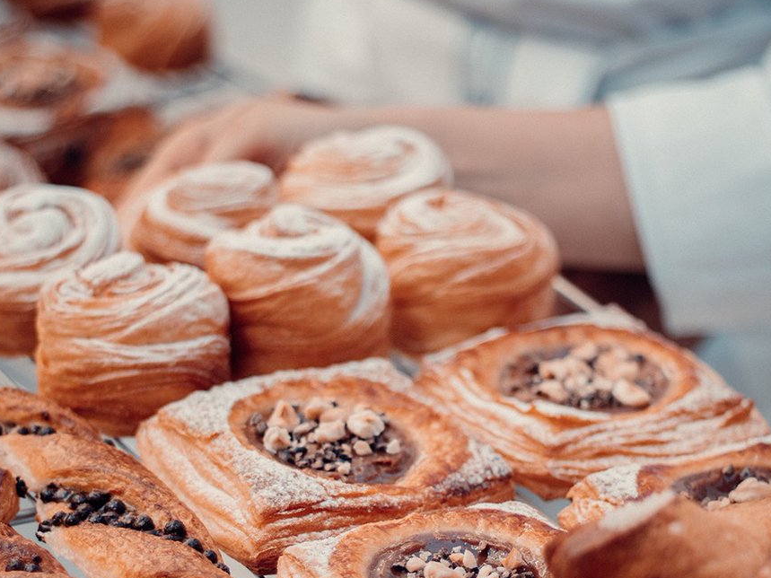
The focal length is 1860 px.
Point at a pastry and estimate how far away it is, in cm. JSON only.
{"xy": [315, 456], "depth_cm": 62.0}
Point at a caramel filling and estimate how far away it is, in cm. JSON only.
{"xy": [458, 577], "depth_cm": 55.4}
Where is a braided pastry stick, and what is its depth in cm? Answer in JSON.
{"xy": [127, 530], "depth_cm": 57.8}
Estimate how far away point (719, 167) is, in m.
0.751
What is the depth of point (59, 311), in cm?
64.1
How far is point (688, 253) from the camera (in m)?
0.759
